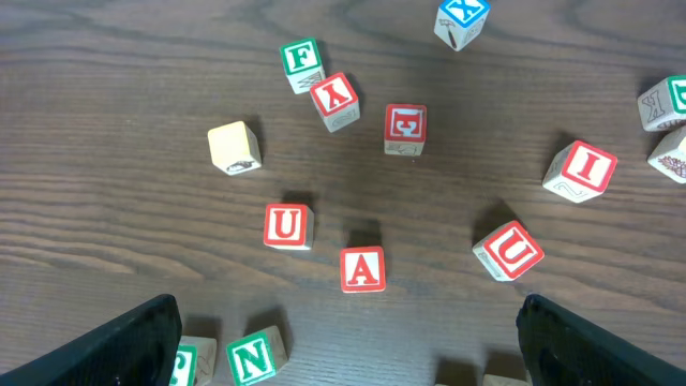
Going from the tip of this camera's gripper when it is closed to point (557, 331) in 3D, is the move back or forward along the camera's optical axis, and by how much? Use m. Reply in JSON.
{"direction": "back", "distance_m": 0.017}

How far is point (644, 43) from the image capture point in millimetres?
291

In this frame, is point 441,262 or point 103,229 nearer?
point 441,262

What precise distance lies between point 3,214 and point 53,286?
88 mm

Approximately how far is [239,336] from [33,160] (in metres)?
0.259

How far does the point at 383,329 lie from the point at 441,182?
122mm

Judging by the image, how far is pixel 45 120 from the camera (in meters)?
0.332

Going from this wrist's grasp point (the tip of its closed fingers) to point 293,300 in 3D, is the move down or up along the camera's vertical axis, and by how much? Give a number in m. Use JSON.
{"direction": "down", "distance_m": 0.048}

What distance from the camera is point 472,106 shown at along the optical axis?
29.2 cm

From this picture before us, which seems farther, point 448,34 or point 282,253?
point 448,34

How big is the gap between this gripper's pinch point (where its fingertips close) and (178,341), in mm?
46

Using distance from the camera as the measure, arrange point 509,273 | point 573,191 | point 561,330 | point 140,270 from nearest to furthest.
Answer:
point 561,330 → point 509,273 → point 573,191 → point 140,270

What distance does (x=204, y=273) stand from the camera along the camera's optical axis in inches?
11.01

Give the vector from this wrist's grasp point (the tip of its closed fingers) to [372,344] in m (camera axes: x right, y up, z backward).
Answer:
(0.021, -0.077, -0.160)

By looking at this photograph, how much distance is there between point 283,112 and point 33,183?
239 mm

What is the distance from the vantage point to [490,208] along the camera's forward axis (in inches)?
10.65

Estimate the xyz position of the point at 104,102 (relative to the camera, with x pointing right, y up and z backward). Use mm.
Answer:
(-231, 88, -330)

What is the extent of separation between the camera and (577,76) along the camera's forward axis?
0.951ft

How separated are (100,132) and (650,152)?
0.471 m

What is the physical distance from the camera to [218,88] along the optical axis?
322mm

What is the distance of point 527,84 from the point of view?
29.3cm

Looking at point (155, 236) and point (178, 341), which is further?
point (155, 236)

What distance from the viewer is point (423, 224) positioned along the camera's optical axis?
272mm

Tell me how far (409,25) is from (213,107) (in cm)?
19.5

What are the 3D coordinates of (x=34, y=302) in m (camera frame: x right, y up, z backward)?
(-0.259, -0.091, -0.287)

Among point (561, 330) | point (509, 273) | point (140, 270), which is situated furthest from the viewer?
point (140, 270)

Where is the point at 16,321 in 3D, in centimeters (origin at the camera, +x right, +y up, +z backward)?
(-27.1, -10.5, -28.5)
